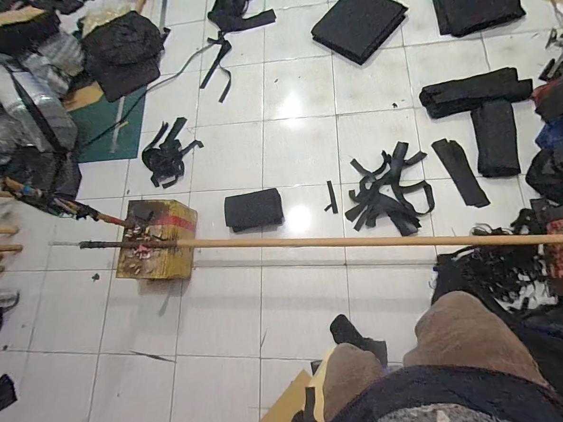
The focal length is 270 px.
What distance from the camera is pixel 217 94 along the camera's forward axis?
155.1 centimetres

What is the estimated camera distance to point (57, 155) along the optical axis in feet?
4.880

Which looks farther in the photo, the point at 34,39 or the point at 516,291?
the point at 34,39

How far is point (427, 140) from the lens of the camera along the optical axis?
1.316 metres

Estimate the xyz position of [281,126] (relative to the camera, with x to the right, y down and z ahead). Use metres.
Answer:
(-0.001, -0.460, 1.447)

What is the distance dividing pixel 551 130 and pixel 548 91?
0.313 metres

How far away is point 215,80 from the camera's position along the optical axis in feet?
5.156

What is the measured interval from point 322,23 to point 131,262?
1.631 meters

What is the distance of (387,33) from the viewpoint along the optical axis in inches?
57.82

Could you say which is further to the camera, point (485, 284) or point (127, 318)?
point (127, 318)

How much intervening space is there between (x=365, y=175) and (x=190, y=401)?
133.1 centimetres

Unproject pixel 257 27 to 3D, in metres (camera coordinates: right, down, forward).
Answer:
(-0.150, -1.127, 1.637)

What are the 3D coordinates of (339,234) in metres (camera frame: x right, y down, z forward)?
(0.275, 0.112, 1.272)

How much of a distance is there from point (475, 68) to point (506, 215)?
74.3cm

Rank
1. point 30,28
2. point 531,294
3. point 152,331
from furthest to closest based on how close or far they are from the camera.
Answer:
point 30,28, point 152,331, point 531,294

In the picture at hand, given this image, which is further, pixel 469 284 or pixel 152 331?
pixel 152 331

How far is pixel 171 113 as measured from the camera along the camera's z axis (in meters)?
1.603

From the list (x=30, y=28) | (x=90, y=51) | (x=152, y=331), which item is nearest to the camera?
(x=152, y=331)

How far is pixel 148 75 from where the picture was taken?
169.1 cm

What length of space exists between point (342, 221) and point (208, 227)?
2.413 ft

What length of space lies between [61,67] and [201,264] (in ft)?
4.864

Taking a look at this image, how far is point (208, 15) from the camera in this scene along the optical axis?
163.8 cm
